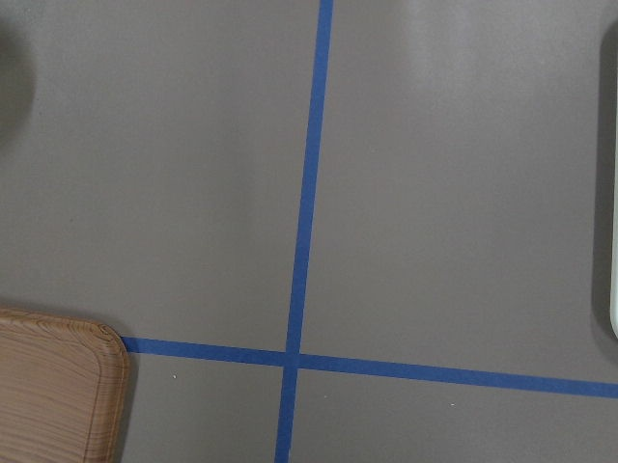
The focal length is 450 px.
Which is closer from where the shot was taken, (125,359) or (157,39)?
(125,359)

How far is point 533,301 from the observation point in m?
0.312

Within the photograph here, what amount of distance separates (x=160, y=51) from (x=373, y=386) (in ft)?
0.921

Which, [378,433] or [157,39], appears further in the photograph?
[157,39]

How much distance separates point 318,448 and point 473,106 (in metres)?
0.263

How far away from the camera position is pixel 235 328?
30.8 centimetres

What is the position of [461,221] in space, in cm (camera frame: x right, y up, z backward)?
(10.7, 0.9, -31.7)

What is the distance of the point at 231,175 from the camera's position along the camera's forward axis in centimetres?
31.7

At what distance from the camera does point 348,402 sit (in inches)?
11.98

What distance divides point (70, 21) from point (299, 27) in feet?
0.547

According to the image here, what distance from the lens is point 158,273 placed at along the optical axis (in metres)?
0.310

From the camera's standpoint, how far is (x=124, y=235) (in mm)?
312

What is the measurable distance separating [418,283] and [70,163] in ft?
0.848

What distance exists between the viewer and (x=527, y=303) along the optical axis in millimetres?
312

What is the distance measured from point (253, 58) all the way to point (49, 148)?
15.8 centimetres

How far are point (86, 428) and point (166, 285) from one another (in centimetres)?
10.5

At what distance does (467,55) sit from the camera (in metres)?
0.328

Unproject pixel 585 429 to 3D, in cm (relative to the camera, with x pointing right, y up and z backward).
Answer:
(18.9, -13.4, -30.5)

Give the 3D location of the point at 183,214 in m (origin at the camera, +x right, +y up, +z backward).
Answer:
(-0.088, 0.014, -0.314)

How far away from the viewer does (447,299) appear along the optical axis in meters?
0.312
